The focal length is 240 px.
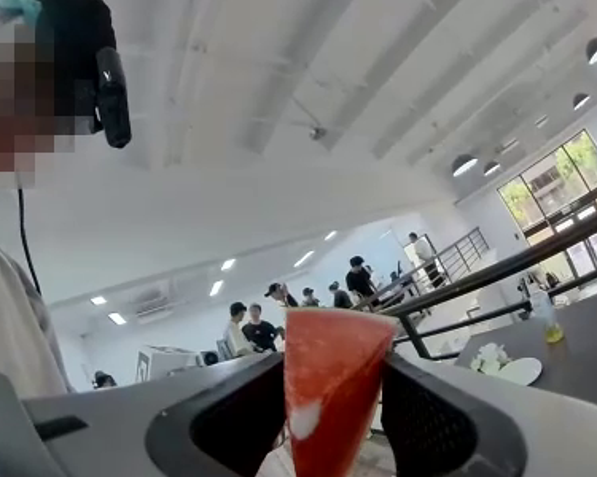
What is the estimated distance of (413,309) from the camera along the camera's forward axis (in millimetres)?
1307

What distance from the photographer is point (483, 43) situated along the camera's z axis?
259.0 centimetres

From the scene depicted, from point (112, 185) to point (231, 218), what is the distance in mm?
1386

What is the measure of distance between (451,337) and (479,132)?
4.943m

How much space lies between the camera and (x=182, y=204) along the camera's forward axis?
2626 mm

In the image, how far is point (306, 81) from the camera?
8.942ft

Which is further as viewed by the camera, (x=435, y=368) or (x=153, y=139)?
(x=153, y=139)

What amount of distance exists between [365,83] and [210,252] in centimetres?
315.7

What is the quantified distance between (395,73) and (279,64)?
1.726m

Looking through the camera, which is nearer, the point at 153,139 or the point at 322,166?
the point at 153,139

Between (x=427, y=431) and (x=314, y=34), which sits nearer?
(x=427, y=431)

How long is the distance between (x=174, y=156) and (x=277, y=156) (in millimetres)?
1549

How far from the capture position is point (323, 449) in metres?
0.073

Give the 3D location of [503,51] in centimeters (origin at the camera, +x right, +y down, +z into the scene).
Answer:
(334.4, -325.7, 257.7)

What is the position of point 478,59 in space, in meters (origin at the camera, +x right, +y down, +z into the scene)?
(2.837, -3.008, 2.750)

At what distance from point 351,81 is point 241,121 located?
163.0 centimetres

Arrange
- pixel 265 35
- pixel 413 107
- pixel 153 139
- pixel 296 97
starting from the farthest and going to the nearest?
pixel 413 107, pixel 296 97, pixel 153 139, pixel 265 35

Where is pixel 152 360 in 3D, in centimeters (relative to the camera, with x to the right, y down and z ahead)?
(-16.3, 13.0, 23.2)

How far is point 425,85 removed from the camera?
335.9 cm

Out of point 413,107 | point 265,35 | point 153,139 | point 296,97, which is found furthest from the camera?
point 413,107

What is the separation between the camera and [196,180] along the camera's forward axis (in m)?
2.829

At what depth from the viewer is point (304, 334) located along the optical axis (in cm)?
9.2

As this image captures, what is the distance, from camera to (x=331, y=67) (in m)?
2.663
